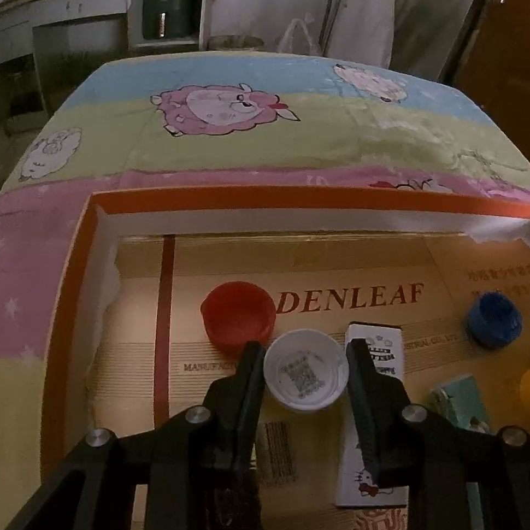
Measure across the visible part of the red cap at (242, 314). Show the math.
Actual span ≈ 3.1 cm
Edge pixels: (206, 334), (272, 299)
Apparent span = √((272 − 206)² + (334 − 299)²) = 75 px
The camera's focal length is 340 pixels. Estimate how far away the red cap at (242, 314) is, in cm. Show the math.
Distance = focal length × actual span / apparent span = 340 × 3.1 / 75 = 14.1 cm
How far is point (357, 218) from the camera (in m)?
0.180
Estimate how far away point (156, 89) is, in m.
0.277
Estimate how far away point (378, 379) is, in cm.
9.6
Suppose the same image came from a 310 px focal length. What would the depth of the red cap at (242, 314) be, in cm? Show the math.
Distance = focal length × actual span / apparent span = 310 × 3.1 / 75 = 12.8 cm
